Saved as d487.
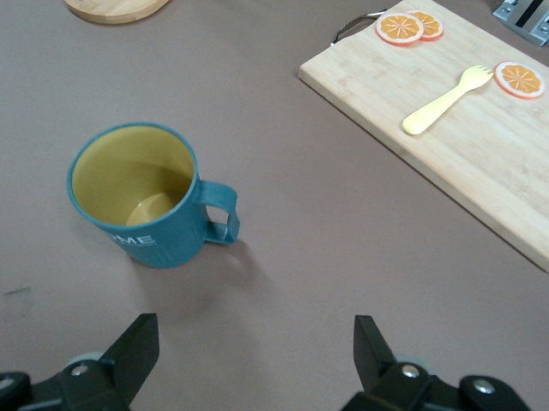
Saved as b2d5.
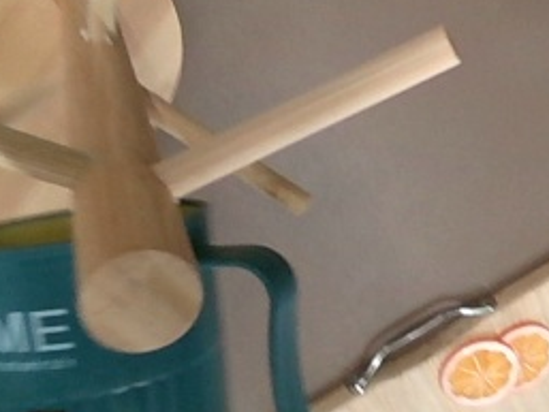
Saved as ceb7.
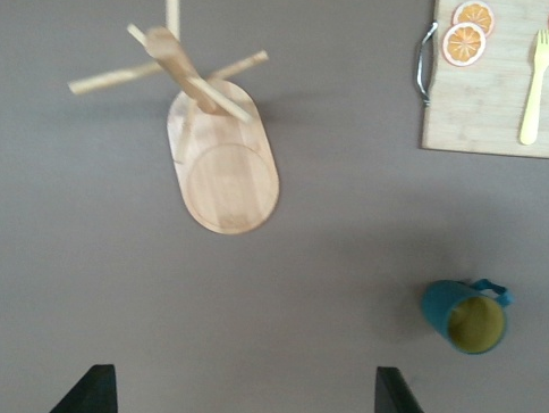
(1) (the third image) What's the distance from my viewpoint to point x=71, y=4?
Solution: 61.5cm.
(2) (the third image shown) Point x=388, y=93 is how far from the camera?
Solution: 63.6cm.
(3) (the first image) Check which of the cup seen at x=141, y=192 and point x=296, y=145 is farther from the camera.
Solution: Point x=296, y=145.
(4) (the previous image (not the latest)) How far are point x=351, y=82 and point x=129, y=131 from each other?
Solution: 6.6cm.
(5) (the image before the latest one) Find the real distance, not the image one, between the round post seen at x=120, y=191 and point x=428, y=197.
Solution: 35.5cm.
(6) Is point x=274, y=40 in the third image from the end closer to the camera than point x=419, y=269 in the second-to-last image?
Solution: Yes.
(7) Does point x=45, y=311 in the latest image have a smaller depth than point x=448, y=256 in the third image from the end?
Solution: No.
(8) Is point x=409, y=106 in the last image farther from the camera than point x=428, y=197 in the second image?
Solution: Yes.
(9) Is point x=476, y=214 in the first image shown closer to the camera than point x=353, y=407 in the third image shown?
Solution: Yes.
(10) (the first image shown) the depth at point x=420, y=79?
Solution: 38.4cm.
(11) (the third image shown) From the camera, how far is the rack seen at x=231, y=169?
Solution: 62.5cm.
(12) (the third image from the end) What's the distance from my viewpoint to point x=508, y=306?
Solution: 28.6cm.
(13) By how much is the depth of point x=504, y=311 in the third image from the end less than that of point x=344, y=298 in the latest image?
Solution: 36.8cm.
